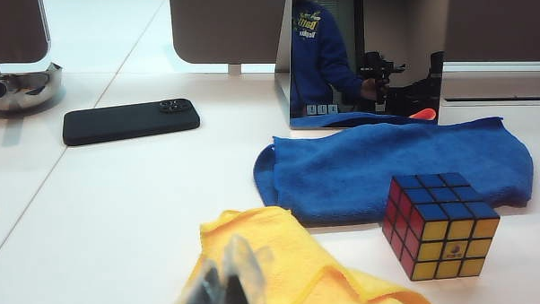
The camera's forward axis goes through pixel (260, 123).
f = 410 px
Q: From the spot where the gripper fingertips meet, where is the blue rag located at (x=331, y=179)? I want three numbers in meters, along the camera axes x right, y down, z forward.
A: [0.080, 0.019, 0.311]
